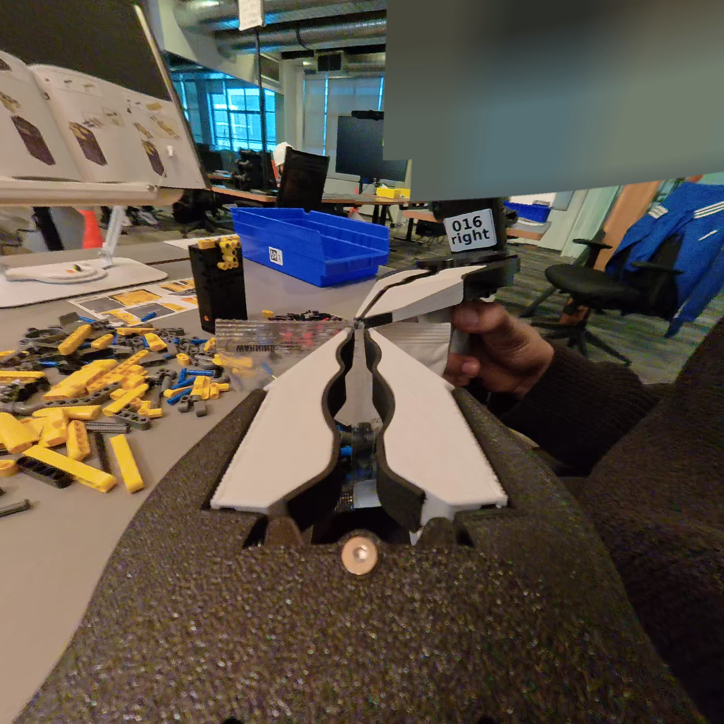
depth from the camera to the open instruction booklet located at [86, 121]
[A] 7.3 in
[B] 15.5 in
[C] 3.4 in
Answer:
B
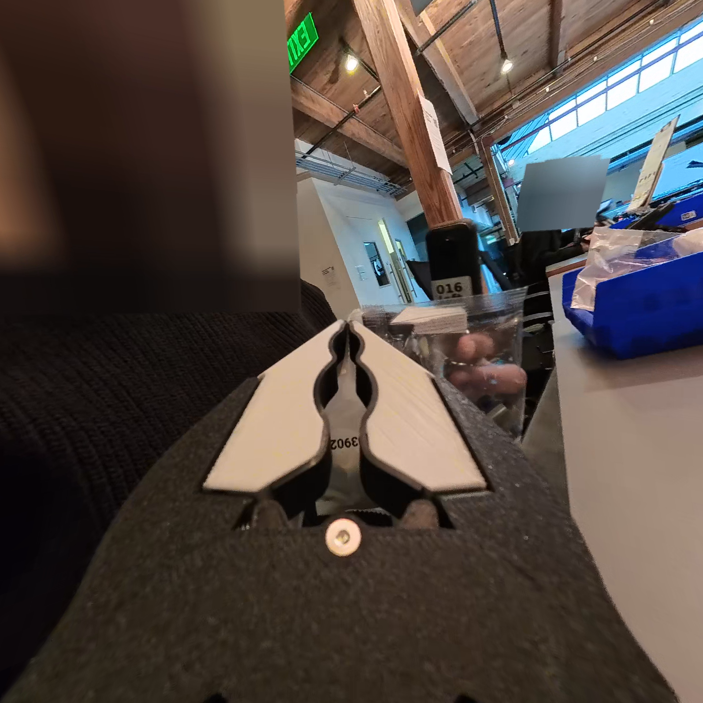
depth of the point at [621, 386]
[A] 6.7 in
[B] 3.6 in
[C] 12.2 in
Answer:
C
